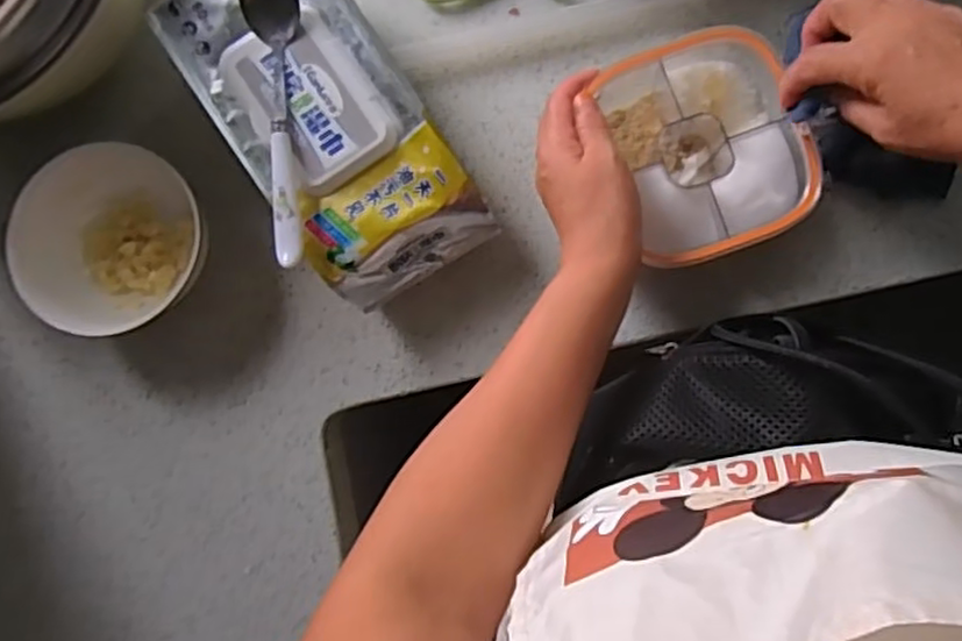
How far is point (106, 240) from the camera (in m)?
0.49
